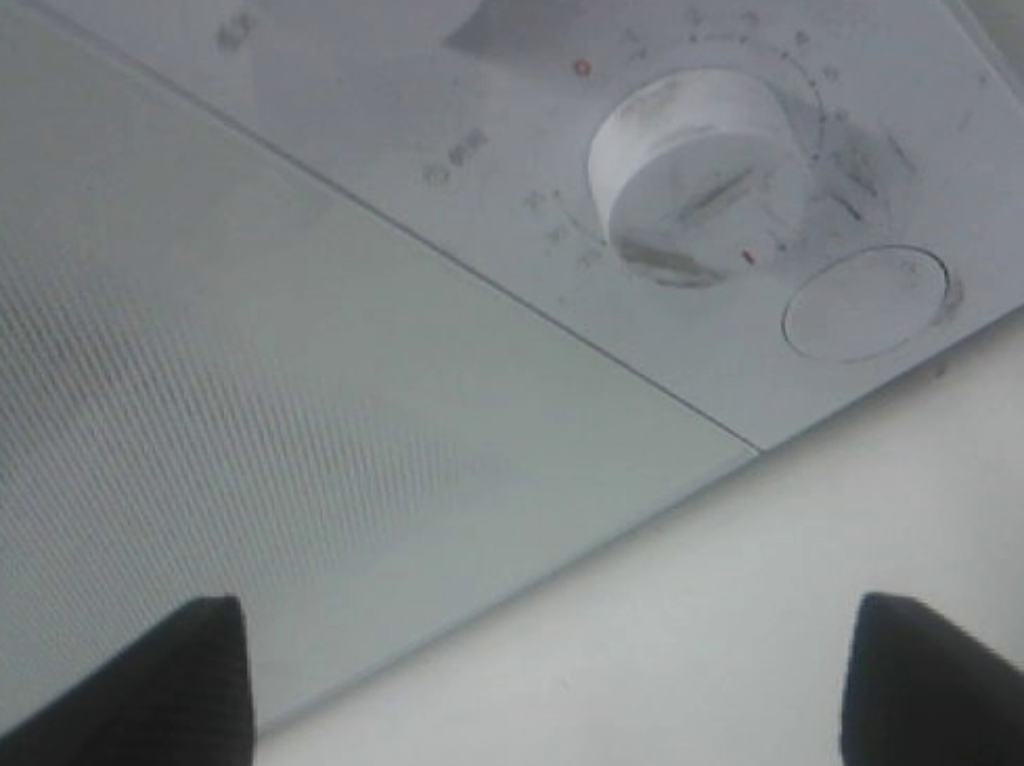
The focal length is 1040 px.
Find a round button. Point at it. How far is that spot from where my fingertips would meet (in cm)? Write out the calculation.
Where the fingertips would meet: at (543, 672), depth ≈ 12.0 cm
Round button: at (874, 300), depth ≈ 22.7 cm
Forward = object depth - fingertip depth = 22.7 - 12.0 = 10.7 cm
Right of the fingertips ≈ 7.2 cm
Down from the fingertips ≈ -5.3 cm
Total distance = sqrt(forward^2 + right^2 + down^2) = sqrt(10.7^2 + 7.2^2 + (-5.3)^2) = 13.9 cm
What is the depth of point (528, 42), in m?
0.17
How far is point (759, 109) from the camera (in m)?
0.17
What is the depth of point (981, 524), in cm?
24.0
